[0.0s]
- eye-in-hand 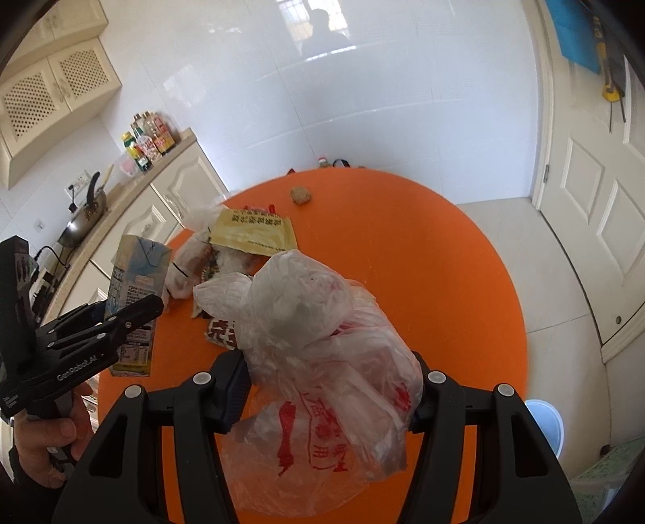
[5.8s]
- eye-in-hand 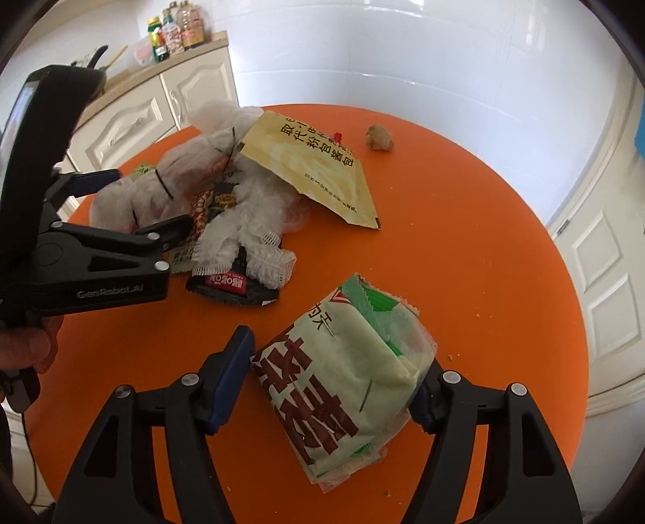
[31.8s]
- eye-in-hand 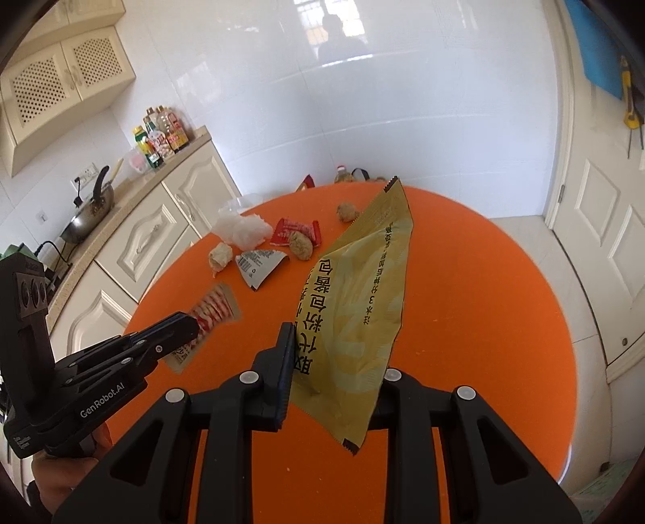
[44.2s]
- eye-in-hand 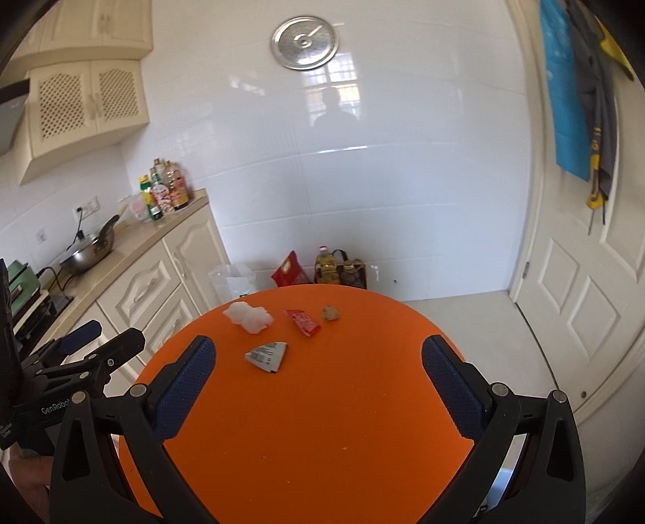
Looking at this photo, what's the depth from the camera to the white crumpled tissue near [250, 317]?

42.3 centimeters.

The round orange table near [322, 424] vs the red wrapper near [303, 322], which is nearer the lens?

The round orange table.

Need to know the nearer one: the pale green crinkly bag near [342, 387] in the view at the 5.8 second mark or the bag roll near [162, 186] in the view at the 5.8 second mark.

The pale green crinkly bag.

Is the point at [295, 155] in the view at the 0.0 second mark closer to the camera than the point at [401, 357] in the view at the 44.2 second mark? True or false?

False.

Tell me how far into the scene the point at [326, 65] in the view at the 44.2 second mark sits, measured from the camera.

81.5 centimeters.

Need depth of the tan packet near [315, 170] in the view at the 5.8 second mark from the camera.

15.7 centimeters.

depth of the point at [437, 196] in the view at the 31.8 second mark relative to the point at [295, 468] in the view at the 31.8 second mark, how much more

15.8 centimeters.

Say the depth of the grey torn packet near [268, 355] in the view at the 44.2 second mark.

36.8 centimeters.

